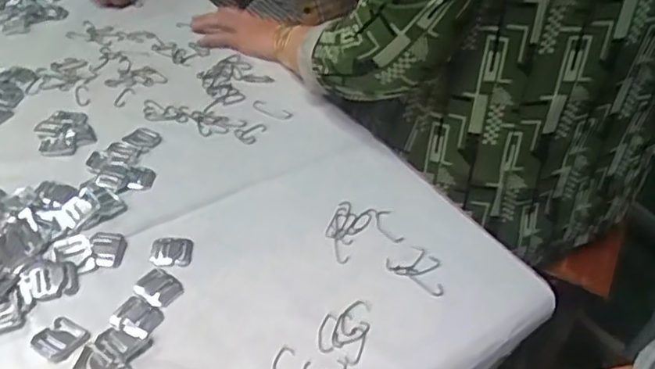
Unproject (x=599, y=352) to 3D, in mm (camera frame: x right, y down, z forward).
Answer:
(611, 377, 1337)

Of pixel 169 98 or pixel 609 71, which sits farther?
pixel 169 98

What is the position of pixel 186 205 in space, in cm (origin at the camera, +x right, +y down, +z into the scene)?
(-13.9, 2.1, 58.6)

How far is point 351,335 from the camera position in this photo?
0.489 meters

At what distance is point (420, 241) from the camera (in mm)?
575

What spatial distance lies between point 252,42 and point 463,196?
356mm

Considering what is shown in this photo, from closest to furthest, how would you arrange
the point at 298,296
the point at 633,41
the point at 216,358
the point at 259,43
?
1. the point at 216,358
2. the point at 298,296
3. the point at 633,41
4. the point at 259,43

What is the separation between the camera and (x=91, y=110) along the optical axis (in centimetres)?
68.0

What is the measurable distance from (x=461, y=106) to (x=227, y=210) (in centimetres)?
26.3

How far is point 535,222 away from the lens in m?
0.704

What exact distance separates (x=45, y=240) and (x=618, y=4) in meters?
0.561

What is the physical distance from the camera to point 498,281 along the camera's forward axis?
21.95 inches

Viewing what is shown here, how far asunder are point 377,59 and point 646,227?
1462 millimetres

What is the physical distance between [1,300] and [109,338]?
9.8cm

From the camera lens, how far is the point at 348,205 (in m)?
0.605

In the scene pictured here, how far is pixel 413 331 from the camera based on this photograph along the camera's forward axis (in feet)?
1.655

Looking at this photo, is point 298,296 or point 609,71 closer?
point 298,296

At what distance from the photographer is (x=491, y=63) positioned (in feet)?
1.921

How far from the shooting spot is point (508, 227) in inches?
27.17

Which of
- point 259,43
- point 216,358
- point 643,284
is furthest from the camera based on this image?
point 643,284

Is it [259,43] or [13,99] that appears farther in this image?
[259,43]

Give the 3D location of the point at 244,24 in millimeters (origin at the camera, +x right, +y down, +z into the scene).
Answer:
(-115, -220, 820)
